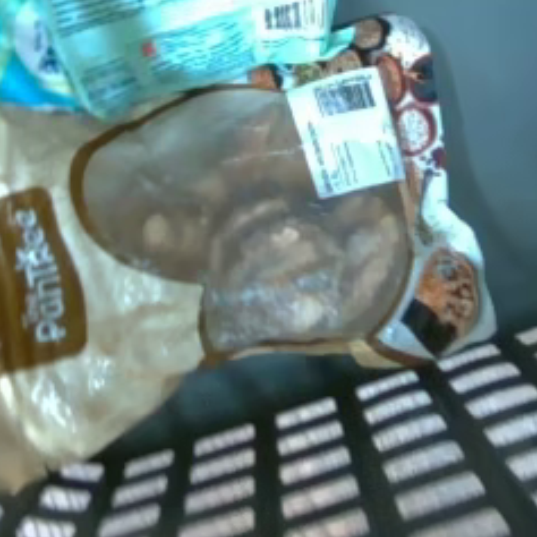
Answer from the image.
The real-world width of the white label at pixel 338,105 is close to 3.6 cm.
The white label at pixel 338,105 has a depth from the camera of 29.6 cm.
